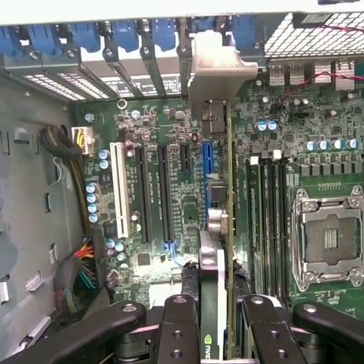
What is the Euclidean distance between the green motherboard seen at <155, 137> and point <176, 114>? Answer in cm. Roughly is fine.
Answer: 3cm
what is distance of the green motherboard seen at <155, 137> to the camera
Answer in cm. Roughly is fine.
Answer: 28cm
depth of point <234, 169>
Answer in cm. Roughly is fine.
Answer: 28cm
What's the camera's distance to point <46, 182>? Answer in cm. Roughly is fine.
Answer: 23cm
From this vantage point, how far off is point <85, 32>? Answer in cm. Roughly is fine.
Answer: 15cm
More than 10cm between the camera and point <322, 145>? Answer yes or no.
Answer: yes
